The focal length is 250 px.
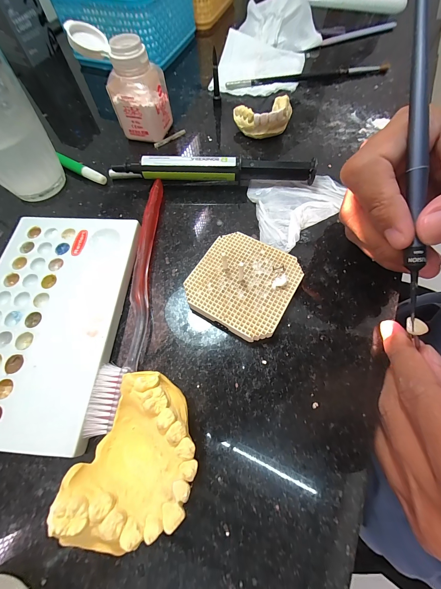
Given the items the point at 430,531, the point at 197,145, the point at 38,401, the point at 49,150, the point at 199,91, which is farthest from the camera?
the point at 199,91

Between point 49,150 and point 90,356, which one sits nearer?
point 90,356

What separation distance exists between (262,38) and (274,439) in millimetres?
421

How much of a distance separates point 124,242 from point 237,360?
116mm

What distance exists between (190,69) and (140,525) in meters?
0.43

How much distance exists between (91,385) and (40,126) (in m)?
0.20

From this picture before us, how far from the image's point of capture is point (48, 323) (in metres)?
0.15

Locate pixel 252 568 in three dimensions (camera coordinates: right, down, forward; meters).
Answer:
(0.014, 0.121, 0.110)

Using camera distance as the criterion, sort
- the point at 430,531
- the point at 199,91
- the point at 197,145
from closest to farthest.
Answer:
the point at 430,531
the point at 197,145
the point at 199,91

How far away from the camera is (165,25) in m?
0.29

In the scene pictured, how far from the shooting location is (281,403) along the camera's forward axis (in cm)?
14.0

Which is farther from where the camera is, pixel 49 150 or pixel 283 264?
pixel 49 150

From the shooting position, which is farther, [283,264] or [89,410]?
[283,264]

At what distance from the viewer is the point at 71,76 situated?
370mm

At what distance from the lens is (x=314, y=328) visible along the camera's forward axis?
0.521 ft

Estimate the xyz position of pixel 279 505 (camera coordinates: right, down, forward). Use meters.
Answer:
(0.028, 0.101, 0.120)

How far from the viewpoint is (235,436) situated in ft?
0.44

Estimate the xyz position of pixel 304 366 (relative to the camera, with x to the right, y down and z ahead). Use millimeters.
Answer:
(50, 43, 149)

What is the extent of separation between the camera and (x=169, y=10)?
0.28 m

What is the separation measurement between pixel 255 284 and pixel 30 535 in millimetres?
171

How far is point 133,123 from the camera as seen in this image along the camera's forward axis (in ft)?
0.76

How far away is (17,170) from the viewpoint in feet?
0.62

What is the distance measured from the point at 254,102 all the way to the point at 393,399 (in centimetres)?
30.8
